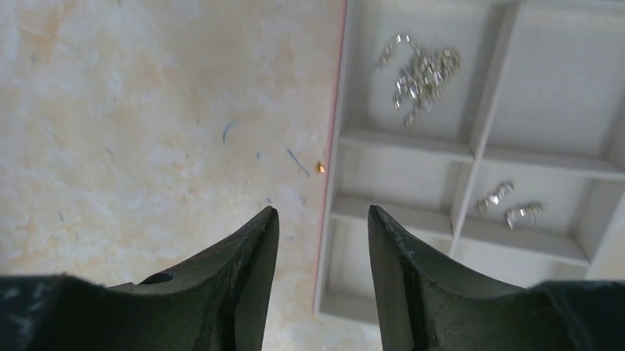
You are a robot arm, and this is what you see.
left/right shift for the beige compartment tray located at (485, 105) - 90 millimetres to the right
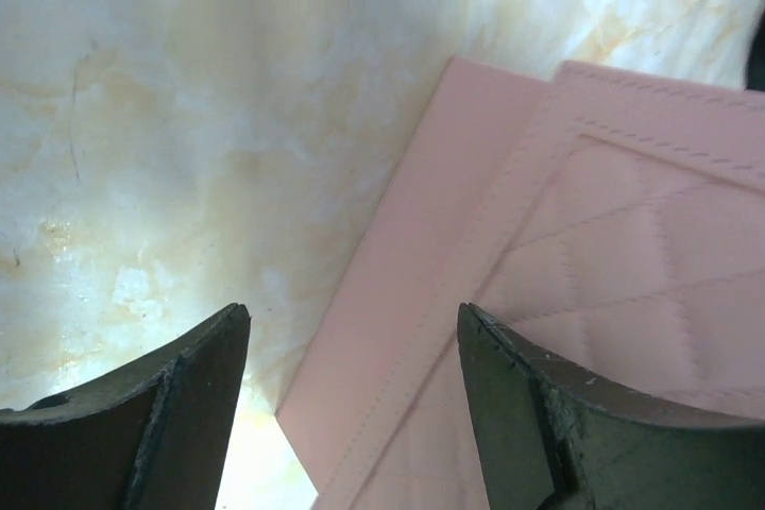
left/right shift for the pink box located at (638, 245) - 76 millimetres to the right
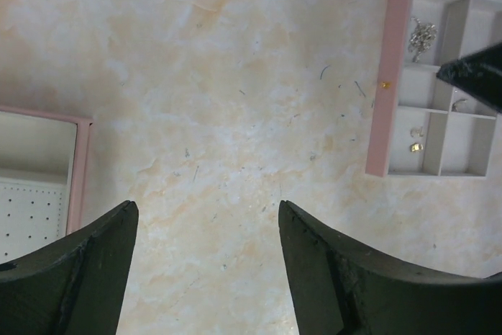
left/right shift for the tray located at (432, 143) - 293 millimetres to the right
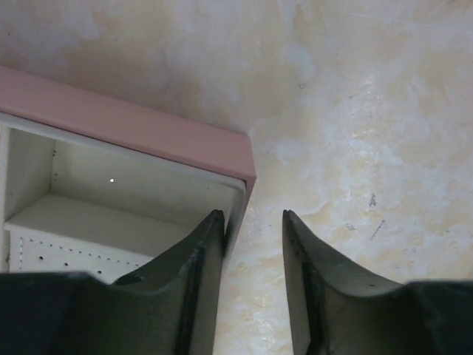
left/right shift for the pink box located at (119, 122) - 64 millimetres to the left
